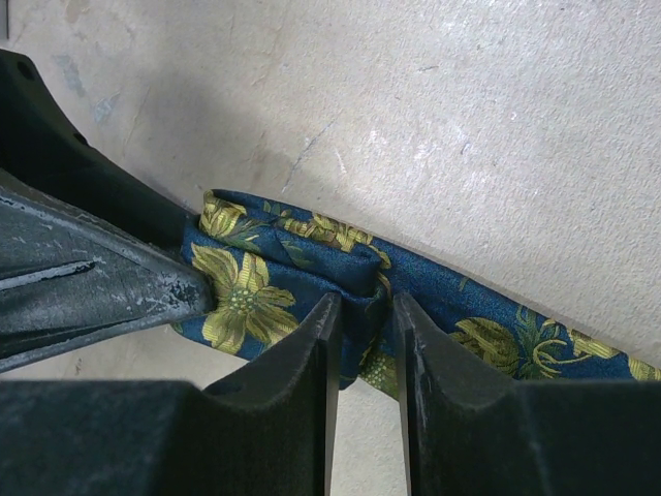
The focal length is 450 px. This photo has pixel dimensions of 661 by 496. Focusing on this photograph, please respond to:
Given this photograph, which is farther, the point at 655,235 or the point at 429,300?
the point at 429,300

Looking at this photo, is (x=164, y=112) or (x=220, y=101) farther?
(x=164, y=112)

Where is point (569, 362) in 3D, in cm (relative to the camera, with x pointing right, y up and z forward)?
(6.5, -3.1, 11.6)

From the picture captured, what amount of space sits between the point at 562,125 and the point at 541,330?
0.058m

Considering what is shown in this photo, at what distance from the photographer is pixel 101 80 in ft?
0.843

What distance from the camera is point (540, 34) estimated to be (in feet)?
0.404

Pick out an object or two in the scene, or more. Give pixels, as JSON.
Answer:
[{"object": "half-rolled tie", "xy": [247, 289]}]

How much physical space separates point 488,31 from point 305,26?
0.072 metres

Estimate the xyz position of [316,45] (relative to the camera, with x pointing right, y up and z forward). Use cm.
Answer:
(-0.5, 7.6, 17.0)

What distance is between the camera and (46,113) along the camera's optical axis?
18.8 centimetres

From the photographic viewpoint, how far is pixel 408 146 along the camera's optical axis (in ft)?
0.494

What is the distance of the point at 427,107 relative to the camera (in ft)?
0.477

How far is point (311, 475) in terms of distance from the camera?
0.080 m

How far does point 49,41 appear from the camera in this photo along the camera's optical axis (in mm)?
286

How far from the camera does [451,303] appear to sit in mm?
137

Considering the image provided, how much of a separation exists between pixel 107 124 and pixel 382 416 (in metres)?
0.212

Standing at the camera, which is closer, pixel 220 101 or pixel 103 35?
pixel 220 101

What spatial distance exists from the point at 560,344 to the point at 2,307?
164 mm
